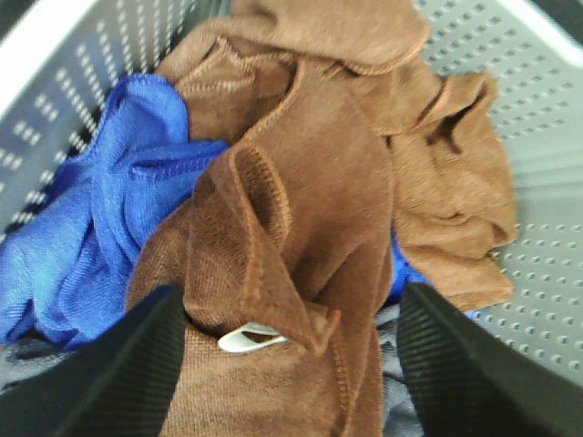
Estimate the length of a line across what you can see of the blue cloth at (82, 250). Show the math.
Physical span ≈ 12.9 cm
Edge pixels: (19, 337), (186, 108)
Span in the image = √((186 - 19)² + (337 - 108)²) = 283 px
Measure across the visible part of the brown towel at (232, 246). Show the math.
Physical span ≈ 11.5 cm
Edge pixels: (147, 244), (387, 252)
Span in the image = √((387 - 147)² + (252 - 244)²) = 240 px
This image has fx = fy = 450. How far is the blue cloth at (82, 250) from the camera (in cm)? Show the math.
Depth = focal length × physical span / span in the image = 450 × 12.9 / 283 = 20.5 cm
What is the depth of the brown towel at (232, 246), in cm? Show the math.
Depth = focal length × physical span / span in the image = 450 × 11.5 / 240 = 21.6 cm
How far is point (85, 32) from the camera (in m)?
0.139
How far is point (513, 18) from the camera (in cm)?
21.2
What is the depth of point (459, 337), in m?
0.088
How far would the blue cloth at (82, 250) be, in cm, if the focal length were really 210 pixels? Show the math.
Depth = focal length × physical span / span in the image = 210 × 12.9 / 283 = 9.6 cm
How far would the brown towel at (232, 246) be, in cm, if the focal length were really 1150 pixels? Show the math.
Depth = focal length × physical span / span in the image = 1150 × 11.5 / 240 = 55.1 cm
